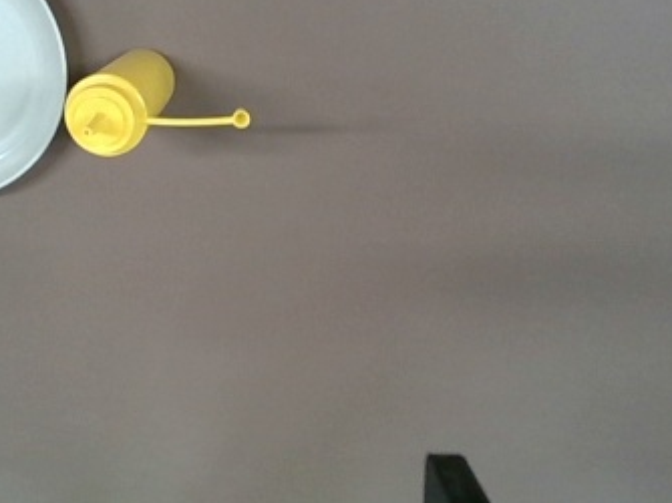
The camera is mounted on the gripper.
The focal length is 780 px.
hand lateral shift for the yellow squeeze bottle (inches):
2.4 to the left
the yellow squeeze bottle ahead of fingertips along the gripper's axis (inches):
10.8
